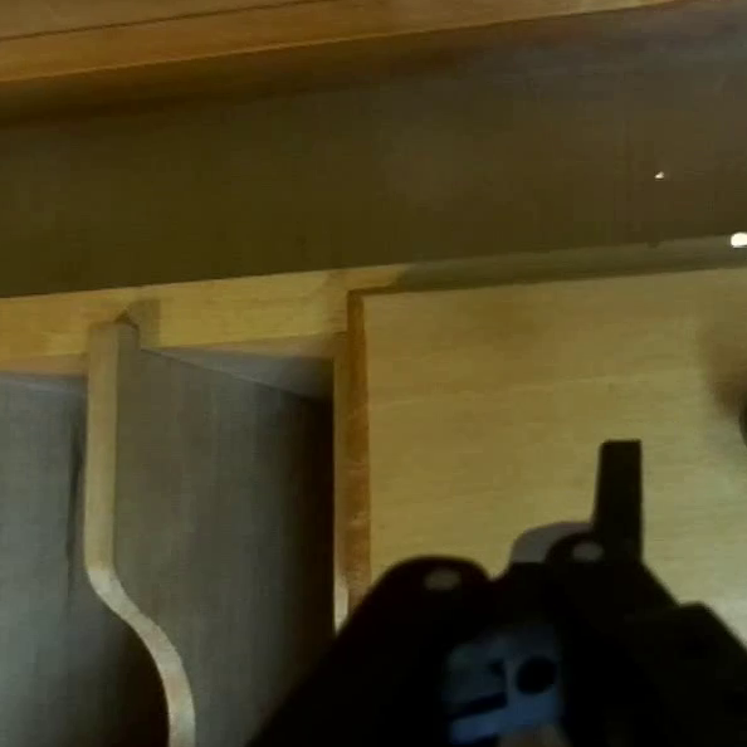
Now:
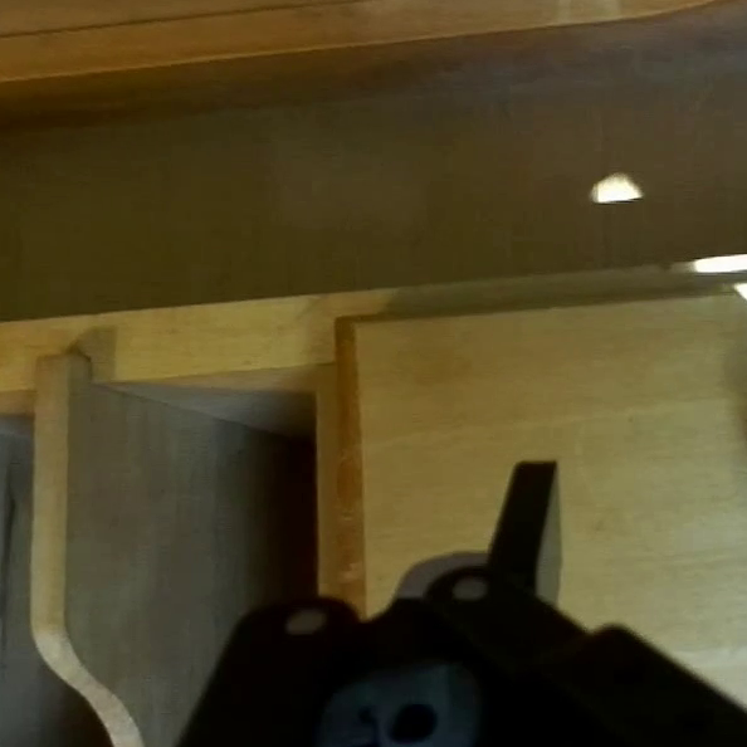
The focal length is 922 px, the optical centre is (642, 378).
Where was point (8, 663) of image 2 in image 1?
[75, 599]
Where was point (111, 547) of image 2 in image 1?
[156, 495]
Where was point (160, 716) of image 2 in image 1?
[200, 647]
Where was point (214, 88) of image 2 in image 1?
[263, 76]
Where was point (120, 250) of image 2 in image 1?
[178, 228]
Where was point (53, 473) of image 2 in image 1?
[104, 427]
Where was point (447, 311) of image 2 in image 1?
[449, 284]
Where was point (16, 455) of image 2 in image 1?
[81, 414]
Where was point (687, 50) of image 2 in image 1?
[708, 34]
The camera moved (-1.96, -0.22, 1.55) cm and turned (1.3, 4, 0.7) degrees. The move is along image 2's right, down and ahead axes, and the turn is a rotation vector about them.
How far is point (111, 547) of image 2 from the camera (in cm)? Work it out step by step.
In image 1: (156, 495)
Lens distortion: small
With the camera's turn undone = (156, 495) rotated by (-1.3, -4, -0.7) degrees = (70, 528)
Disparity in x = 70 − 111 = -41 px
Pixels from centre = 70 − 642 = -572 px
Depth = (focal length × move right − pixels from centre × move ahead) / disparity = (922 × (-1.96) − (-572) × 1.55) / (-41) = (-1807.12 − (-886.6)) / (-41) = -920.52 / (-41) = 22.5 cm
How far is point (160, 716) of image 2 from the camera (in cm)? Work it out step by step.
In image 1: (200, 647)
Lens distortion: small
With the camera's turn undone = (200, 647) rotated by (-1.3, -4, -0.7) degrees = (118, 686)
Disparity in x = 118 − 160 = -42 px
Pixels from centre = 118 − 642 = -524 px
Depth = (focal length × move right − pixels from centre × move ahead) / disparity = (922 × (-1.96) − (-524) × 1.55) / (-42) = (-1807.12 − (-812.2)) / (-42) = -994.92 / (-42) = 23.7 cm
